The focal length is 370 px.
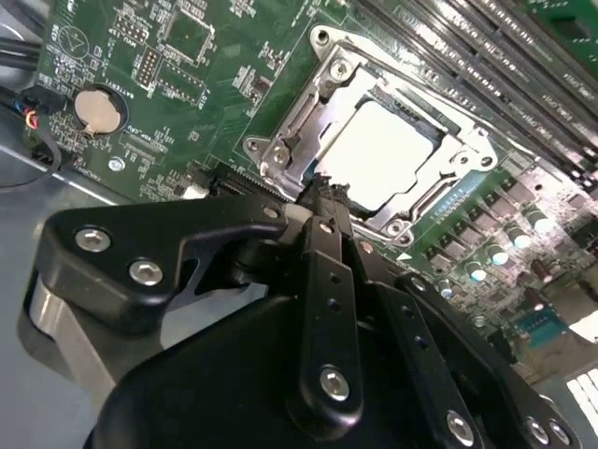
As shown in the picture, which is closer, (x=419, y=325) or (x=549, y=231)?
(x=419, y=325)

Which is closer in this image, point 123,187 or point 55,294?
point 55,294

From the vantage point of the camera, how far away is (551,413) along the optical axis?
0.277 ft

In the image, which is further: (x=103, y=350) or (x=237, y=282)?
(x=237, y=282)

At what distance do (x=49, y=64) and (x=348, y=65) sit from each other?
0.418 feet

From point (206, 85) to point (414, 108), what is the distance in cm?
8.9

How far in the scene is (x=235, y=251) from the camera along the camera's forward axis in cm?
10.6

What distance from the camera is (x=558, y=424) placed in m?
0.082

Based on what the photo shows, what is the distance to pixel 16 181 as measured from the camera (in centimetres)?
16.7

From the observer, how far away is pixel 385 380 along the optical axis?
77mm

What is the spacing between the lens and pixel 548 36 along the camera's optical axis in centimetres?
14.0

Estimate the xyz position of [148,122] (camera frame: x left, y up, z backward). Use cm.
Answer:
(6.9, 4.6, -17.0)

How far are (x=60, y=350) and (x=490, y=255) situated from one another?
194 mm

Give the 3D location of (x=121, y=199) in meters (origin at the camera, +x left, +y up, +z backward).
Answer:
(0.091, 0.012, -0.193)

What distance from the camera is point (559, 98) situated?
0.153 m

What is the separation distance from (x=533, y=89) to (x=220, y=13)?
13.1 centimetres

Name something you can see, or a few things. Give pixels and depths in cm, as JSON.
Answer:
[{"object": "cover", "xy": [307, 112], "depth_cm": 15.8}, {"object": "cpu", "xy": [383, 154], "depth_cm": 16.4}, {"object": "capacitors", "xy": [496, 257], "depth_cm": 19.3}, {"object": "green board", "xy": [187, 56], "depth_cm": 15.3}]

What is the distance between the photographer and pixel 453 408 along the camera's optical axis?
0.068 m
